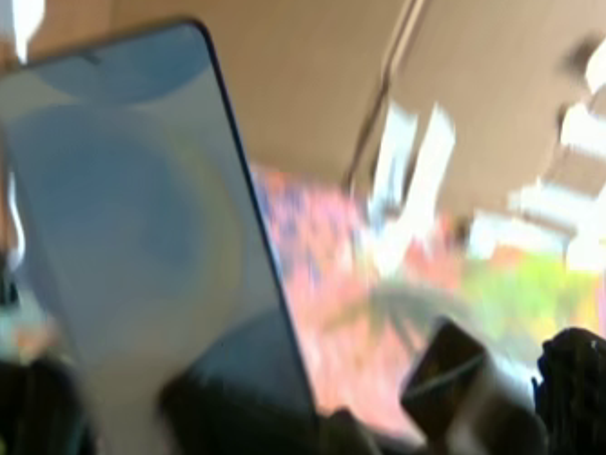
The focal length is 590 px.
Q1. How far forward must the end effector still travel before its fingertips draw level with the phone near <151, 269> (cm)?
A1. 8.5 centimetres.

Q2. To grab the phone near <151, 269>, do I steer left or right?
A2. Left.

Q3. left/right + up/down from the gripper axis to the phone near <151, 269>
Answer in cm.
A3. 2.3 centimetres left, then 4.7 centimetres down.

